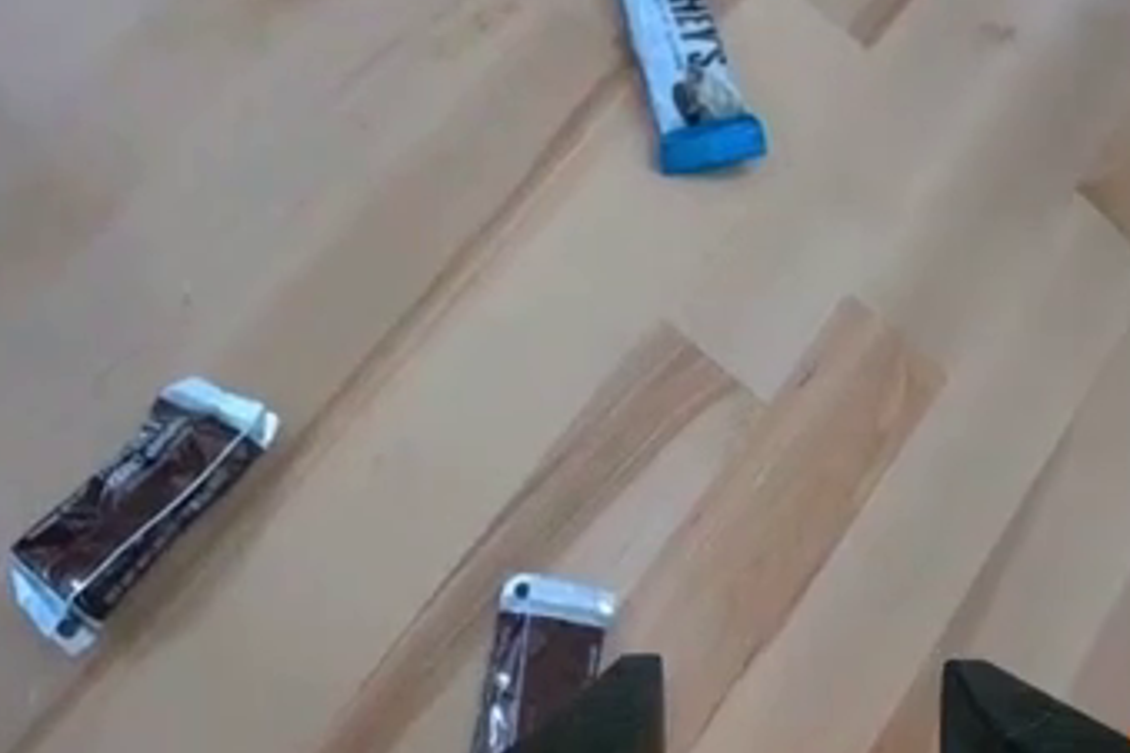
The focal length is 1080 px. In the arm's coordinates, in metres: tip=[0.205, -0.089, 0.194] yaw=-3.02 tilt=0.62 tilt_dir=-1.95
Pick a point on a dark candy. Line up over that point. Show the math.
Dark candy: at (538, 668)
Going straight down, the gripper lands at: (512, 714)
Error right in the image ≈ 0.005 m
Error up in the image ≈ 0.011 m
Image right, in the arm's axes = (cos(yaw), sin(yaw)) = (cos(-3.02), sin(-3.02)) = (-0.993, -0.121)
Image up, in the arm's axes = (-sin(yaw), cos(yaw)) = (0.121, -0.993)
Move = error right · image right + error up · image up = 0.005 · (-0.993, -0.121) + 0.011 · (0.121, -0.993) = (-0.004, -0.012) m
New position = tip + move = (0.205, -0.089) + (-0.004, -0.012) = (0.201, -0.101) m
Length of the move = √((-0.004)² + (-0.012)²) = 0.013 m
Lined up already (within 0.02 m)? 0.013 < 0.02, so yes
